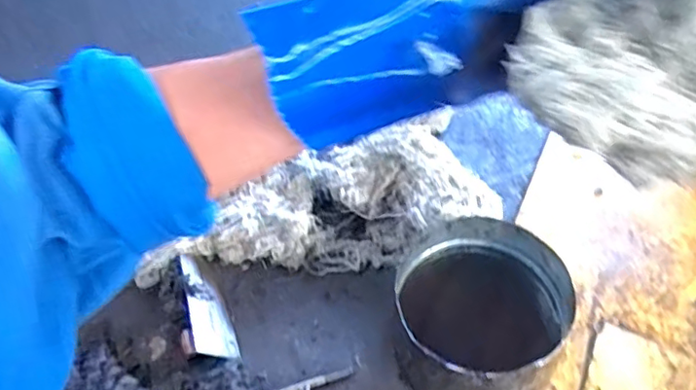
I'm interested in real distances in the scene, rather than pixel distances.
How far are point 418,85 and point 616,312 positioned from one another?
2.725 feet

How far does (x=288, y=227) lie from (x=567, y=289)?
47.8 centimetres

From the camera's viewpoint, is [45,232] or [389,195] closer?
[45,232]

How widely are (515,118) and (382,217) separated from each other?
1.455 ft

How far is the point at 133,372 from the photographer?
3.185 ft

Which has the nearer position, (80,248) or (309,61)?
(309,61)

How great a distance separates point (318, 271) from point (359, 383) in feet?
0.72

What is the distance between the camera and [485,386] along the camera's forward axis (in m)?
0.77

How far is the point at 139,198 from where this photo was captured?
35.3 cm

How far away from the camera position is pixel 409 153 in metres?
1.07

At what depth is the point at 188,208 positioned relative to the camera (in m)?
0.36

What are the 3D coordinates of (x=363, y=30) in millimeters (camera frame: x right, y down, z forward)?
(9, -87, 294)

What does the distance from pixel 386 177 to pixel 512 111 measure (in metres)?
0.41

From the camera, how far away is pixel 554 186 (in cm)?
115.8

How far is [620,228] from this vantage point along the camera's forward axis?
1084 millimetres

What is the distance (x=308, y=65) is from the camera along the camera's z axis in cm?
30.2

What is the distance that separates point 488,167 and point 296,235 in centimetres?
44.2

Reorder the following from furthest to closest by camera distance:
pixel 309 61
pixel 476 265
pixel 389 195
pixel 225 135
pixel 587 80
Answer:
pixel 389 195, pixel 476 265, pixel 225 135, pixel 309 61, pixel 587 80

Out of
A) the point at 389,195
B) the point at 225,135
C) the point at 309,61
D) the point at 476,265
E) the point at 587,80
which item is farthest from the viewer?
the point at 389,195

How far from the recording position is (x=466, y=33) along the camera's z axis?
0.931 feet

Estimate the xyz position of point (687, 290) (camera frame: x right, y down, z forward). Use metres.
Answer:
(0.604, 0.167, 0.997)

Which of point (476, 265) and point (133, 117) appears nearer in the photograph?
point (133, 117)

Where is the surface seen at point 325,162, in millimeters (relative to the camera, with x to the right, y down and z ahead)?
(-40, -65, 1110)
